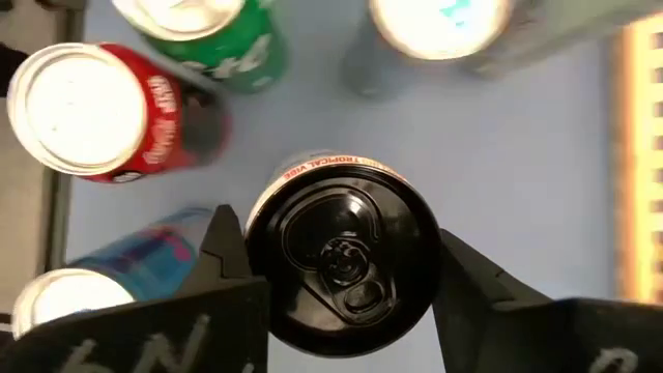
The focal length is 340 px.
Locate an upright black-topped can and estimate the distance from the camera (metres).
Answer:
(344, 254), 0.091 metres

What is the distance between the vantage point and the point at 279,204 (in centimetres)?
8.9

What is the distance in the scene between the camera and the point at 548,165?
0.902 feet

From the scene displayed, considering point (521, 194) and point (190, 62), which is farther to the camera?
point (521, 194)

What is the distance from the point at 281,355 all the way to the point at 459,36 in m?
0.27

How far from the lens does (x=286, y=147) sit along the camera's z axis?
262 mm

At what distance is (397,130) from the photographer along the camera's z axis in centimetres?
26.5

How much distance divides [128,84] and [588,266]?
0.36m

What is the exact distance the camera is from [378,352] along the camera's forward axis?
28.8cm

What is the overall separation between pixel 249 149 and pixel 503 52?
7.46 inches

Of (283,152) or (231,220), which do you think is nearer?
(231,220)

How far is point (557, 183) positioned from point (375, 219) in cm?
25.5

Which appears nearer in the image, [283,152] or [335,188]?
[335,188]

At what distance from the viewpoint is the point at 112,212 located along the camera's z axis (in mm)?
262

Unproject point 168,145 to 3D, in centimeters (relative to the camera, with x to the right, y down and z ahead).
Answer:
(-7.9, -2.0, 15.7)

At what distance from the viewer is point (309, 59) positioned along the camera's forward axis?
0.26 meters

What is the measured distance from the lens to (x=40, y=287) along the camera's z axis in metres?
0.14

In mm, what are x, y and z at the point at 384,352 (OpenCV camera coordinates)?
(43, 142, 288)
